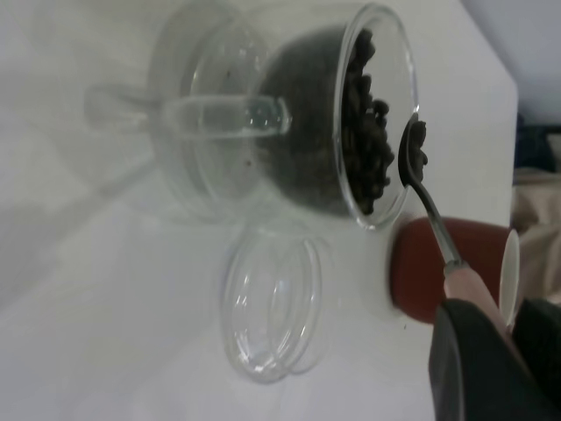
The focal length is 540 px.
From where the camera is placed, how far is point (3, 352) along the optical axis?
17.5 centimetres

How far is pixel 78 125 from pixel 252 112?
0.206 ft

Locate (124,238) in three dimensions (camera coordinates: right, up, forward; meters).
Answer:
(-0.064, -0.008, 0.213)

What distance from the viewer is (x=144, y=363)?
0.746ft

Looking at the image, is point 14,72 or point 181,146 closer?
point 14,72

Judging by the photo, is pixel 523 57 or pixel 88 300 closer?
pixel 88 300

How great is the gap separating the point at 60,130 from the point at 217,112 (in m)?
0.054

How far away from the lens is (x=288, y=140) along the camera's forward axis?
19.7cm

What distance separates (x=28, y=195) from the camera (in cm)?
17.8

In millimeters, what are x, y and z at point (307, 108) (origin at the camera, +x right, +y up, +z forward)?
(7, 38, 190)

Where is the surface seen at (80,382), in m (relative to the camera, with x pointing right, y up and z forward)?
(-0.076, -0.062, 0.201)

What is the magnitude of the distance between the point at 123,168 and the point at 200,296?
2.93 inches

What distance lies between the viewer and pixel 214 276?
0.261 m

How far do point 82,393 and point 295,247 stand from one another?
0.505ft

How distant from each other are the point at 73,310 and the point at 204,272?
71 millimetres

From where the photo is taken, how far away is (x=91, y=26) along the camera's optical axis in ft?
0.637

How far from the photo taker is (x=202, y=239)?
0.252m

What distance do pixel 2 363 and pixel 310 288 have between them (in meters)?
0.200

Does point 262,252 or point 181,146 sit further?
point 262,252

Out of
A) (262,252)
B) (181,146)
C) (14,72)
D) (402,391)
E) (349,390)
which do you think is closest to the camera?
(14,72)

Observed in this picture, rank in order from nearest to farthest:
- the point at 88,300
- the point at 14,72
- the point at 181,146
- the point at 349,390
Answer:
1. the point at 14,72
2. the point at 88,300
3. the point at 181,146
4. the point at 349,390

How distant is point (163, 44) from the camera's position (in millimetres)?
223

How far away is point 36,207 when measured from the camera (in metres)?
0.181
